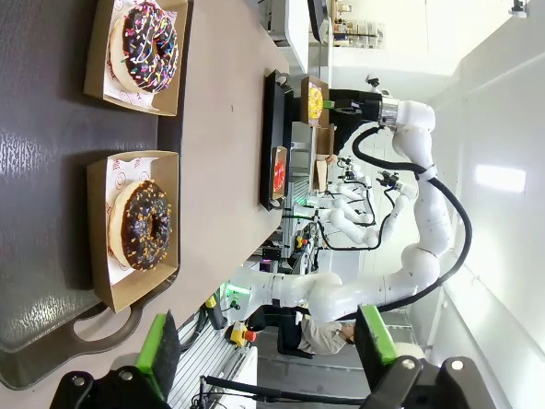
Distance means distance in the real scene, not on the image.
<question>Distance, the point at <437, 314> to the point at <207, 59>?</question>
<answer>14.6ft</answer>
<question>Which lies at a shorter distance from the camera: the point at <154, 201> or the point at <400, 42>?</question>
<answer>the point at <154, 201></answer>
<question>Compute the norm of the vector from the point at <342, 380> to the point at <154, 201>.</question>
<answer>13.9ft</answer>
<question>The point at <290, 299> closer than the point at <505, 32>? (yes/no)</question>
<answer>yes</answer>
